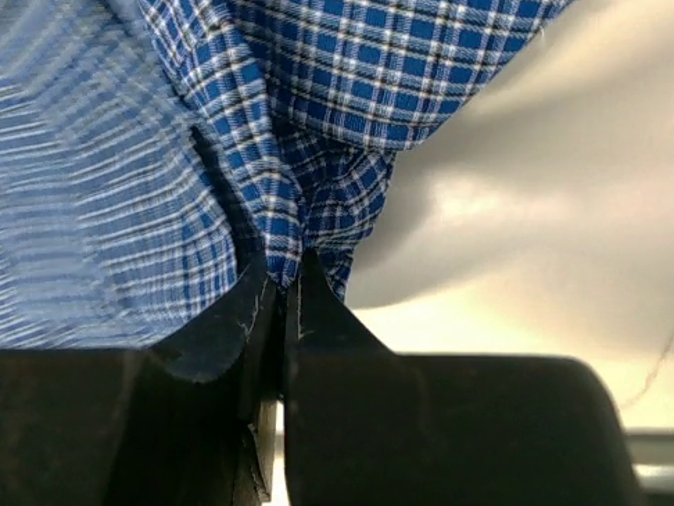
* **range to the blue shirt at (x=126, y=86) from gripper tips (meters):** 0.083
